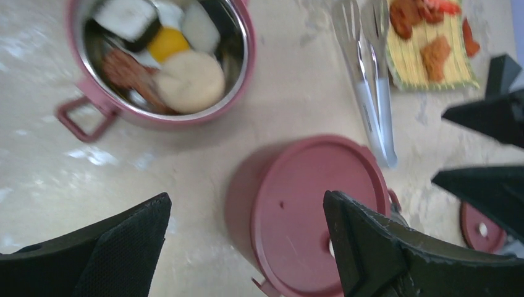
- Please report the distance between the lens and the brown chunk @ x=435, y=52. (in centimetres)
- Somewhere near 41.2 cm.
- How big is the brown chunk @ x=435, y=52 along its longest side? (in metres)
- 0.057 m or so.
